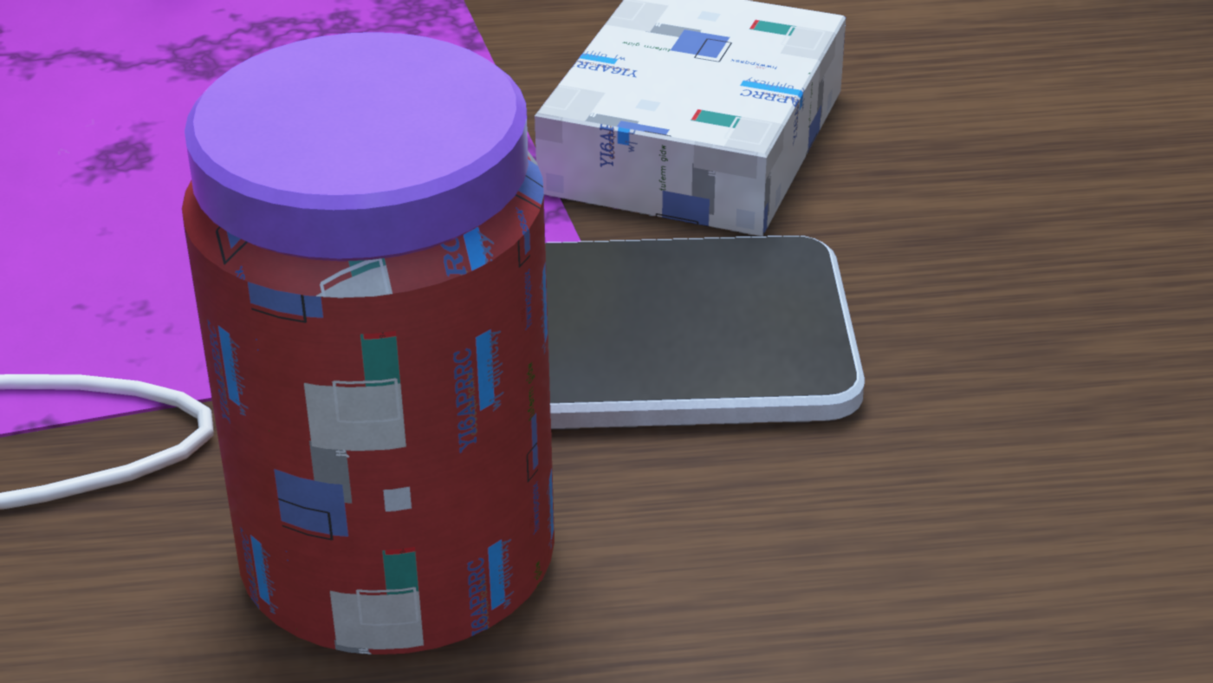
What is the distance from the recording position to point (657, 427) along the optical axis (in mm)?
508

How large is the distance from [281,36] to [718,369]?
0.798ft

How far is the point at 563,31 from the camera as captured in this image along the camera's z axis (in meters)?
0.681

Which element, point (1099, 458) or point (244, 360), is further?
point (1099, 458)

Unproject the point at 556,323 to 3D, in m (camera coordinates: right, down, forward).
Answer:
(-0.013, -0.005, 0.529)

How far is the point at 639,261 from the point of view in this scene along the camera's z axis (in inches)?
21.74

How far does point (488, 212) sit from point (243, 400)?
0.066 metres

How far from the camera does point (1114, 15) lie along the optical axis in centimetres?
68.7

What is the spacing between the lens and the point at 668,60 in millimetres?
603

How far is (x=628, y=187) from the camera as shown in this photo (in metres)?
0.582

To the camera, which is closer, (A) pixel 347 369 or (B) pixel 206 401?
(A) pixel 347 369

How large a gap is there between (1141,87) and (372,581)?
1.131ft

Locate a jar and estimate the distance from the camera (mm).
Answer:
[375, 336], 384 mm

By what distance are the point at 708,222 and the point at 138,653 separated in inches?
8.54

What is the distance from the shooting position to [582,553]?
18.53 inches

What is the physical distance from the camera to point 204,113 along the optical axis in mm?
395

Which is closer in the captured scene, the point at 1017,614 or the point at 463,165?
the point at 463,165

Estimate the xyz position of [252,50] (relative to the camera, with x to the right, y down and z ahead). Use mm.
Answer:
(-120, -98, 669)
